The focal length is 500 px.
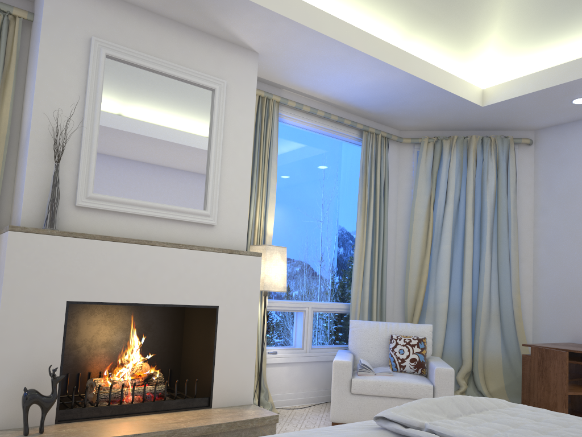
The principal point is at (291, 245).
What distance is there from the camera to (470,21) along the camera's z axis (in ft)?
12.1

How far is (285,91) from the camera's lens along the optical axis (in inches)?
160

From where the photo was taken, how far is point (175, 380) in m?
3.37

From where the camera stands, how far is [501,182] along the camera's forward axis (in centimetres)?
454

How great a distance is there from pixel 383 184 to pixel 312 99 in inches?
39.7

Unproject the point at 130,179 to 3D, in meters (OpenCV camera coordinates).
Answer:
(-0.92, -0.38, 2.87)

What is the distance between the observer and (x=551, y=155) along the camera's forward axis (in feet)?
14.8

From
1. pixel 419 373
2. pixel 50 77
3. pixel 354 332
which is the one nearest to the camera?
pixel 50 77

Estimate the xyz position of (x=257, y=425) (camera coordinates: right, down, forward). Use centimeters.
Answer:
(-19, 102, 285)

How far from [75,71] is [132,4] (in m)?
0.56

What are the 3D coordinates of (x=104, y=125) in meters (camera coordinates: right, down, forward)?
(-1.03, -0.67, 2.79)

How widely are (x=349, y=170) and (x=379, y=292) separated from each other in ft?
3.70

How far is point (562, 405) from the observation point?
3.18 meters

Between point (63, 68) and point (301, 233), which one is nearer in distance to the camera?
point (63, 68)

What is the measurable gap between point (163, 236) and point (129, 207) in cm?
27

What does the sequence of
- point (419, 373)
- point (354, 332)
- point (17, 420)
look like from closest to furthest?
point (17, 420), point (419, 373), point (354, 332)

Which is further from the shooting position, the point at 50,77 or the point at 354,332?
the point at 354,332

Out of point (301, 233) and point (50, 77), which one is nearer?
point (50, 77)

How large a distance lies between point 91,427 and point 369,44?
9.36 feet

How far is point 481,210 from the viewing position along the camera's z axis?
456 cm

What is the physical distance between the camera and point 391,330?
3813 millimetres

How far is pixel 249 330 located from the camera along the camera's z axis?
3196 mm

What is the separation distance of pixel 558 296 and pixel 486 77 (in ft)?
6.46
